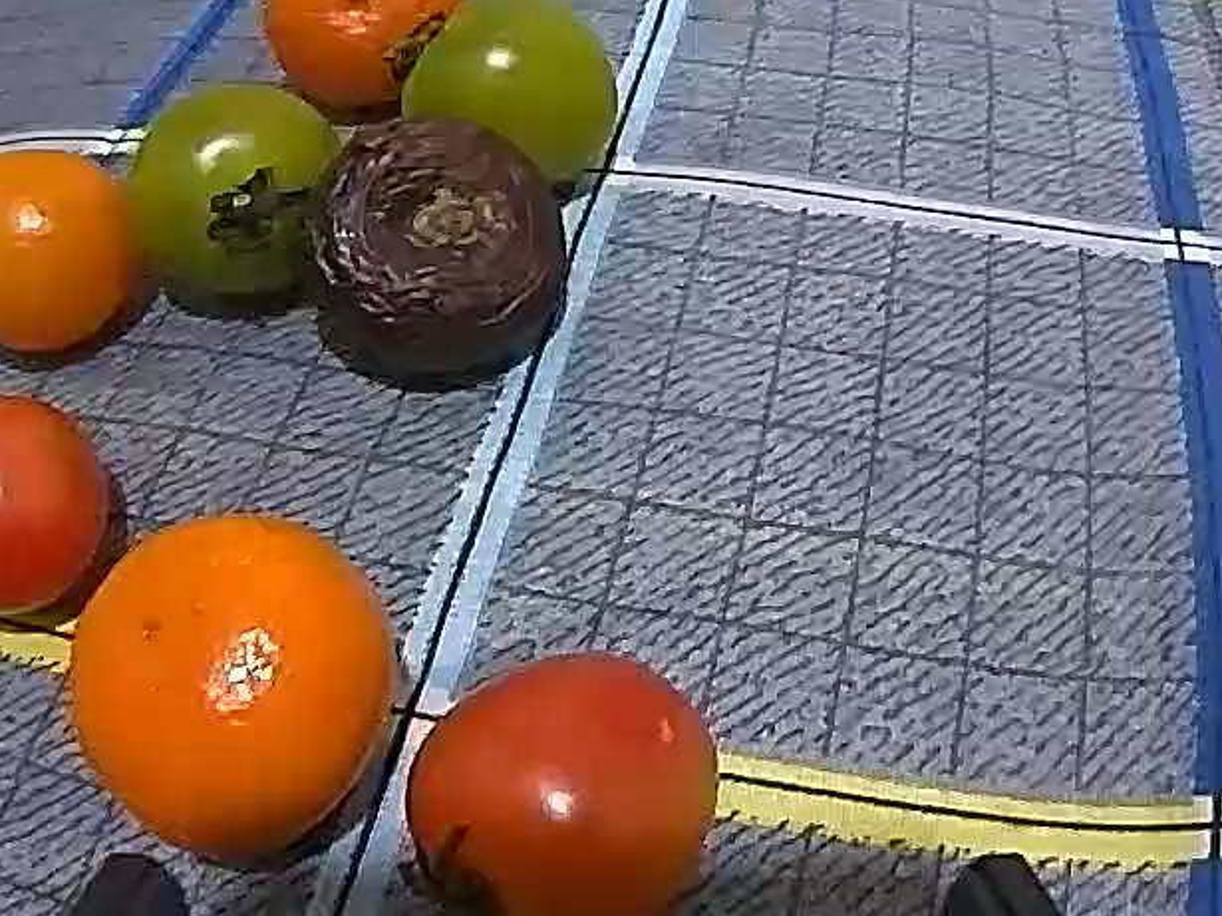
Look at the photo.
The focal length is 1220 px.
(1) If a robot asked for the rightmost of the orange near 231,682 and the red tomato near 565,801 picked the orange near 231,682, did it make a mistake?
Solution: Yes
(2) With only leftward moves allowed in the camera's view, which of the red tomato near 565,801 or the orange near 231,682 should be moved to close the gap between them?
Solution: The red tomato
